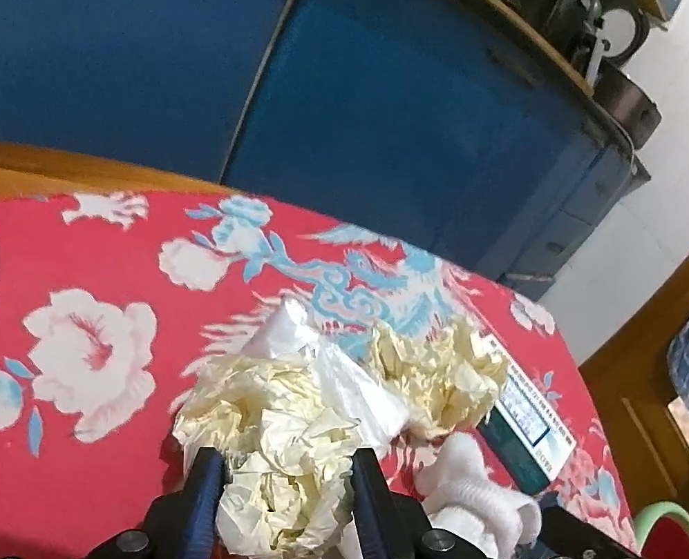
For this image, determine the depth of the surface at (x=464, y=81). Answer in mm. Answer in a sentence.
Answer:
The z-distance from the camera to the surface at (x=464, y=81) is 563 millimeters.
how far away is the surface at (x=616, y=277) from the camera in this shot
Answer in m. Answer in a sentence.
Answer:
Measured from the camera, the surface at (x=616, y=277) is 1.220 meters away.
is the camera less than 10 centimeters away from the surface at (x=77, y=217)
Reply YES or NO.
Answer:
NO
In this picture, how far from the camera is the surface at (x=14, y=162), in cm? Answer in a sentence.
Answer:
The distance from the camera to the surface at (x=14, y=162) is 21.2 centimeters.
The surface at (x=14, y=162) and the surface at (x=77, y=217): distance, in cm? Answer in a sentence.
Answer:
The direct distance between the surface at (x=14, y=162) and the surface at (x=77, y=217) works out to 8.4 centimeters.
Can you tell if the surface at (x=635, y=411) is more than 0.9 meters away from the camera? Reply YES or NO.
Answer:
YES
